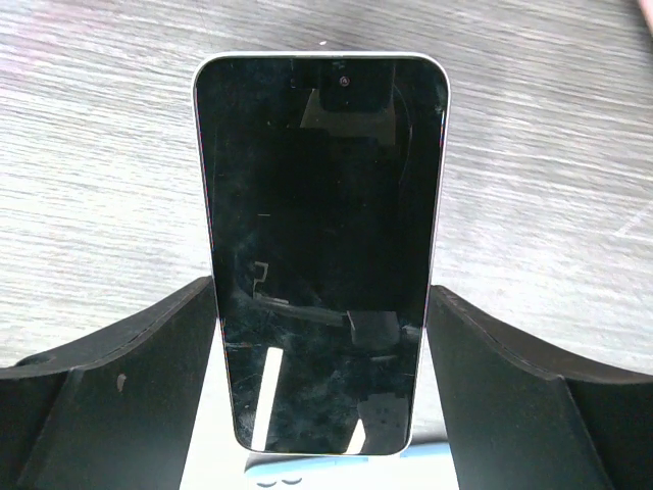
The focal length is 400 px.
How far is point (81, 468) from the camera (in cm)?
7.1
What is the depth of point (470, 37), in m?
0.18
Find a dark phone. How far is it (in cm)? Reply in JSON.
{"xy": [320, 147], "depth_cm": 11.9}
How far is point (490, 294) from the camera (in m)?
0.23
